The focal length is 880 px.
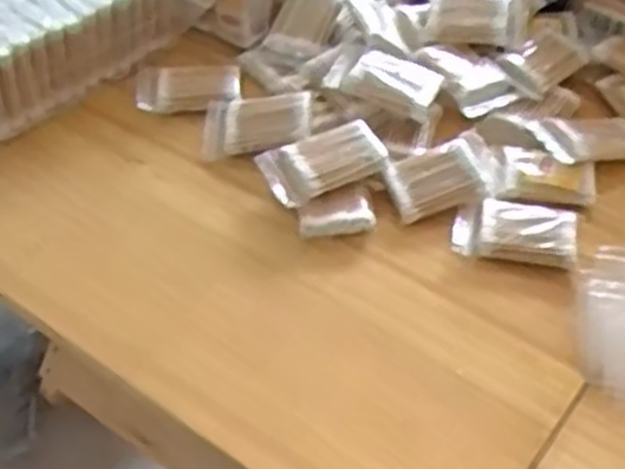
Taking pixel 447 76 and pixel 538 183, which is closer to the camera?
pixel 538 183

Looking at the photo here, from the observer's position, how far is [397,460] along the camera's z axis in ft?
1.832

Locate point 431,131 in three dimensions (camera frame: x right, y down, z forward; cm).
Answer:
(10.2, -8.8, 75.0)

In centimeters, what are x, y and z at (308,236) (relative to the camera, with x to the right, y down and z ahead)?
(-0.3, 0.2, 68.0)

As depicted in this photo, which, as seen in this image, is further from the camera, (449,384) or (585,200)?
(585,200)

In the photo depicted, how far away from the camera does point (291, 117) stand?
733 millimetres

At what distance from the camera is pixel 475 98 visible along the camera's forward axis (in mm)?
758

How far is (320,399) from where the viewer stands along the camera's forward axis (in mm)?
588

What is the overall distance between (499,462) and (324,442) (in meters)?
0.113

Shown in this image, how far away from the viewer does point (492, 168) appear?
70.9 centimetres

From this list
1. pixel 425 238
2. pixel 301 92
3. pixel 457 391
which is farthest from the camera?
pixel 301 92

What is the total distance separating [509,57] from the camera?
79.0 centimetres

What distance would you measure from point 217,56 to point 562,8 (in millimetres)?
345

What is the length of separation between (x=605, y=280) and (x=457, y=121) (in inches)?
8.05

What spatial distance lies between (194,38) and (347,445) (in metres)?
0.483

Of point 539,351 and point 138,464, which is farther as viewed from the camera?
point 138,464

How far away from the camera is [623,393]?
57.9 centimetres

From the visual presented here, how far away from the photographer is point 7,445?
45.24 inches

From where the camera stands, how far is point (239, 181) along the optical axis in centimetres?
73.4

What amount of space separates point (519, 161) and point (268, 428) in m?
0.303

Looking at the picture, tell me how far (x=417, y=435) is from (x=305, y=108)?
0.989ft

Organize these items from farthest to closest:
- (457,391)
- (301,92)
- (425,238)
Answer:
(301,92)
(425,238)
(457,391)

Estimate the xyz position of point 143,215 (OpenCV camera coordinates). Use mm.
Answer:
(-137, -15, 718)
